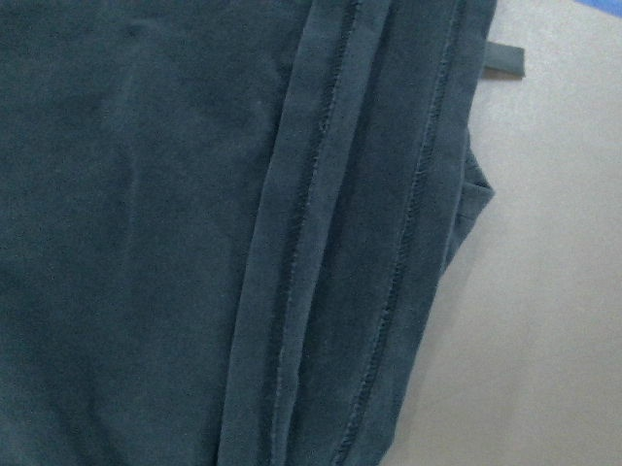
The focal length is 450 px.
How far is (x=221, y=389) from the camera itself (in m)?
0.190

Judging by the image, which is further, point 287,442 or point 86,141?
point 86,141

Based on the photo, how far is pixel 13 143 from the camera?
0.206 meters

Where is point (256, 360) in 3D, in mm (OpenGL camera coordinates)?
(-24, -55, -190)

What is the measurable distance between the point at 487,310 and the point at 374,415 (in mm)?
70

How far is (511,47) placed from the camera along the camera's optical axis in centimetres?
22.3

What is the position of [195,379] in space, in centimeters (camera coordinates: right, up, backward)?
(-4.9, -6.2, -19.0)

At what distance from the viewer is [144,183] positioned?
0.202 metres

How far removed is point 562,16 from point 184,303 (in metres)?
0.233

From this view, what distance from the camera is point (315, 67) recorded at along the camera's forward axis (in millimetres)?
211

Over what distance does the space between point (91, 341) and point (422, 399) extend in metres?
0.146

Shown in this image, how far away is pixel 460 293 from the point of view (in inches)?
8.09

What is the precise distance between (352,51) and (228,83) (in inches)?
2.37

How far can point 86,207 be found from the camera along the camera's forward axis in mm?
200

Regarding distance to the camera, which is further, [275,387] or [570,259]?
[570,259]

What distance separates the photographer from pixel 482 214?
0.211 m

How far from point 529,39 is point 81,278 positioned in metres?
0.242

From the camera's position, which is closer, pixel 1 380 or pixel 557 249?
pixel 1 380

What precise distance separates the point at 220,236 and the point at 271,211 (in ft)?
0.084

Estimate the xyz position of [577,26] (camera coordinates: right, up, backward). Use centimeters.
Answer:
(13.5, 10.4, -22.7)

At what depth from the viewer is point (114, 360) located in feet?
0.628
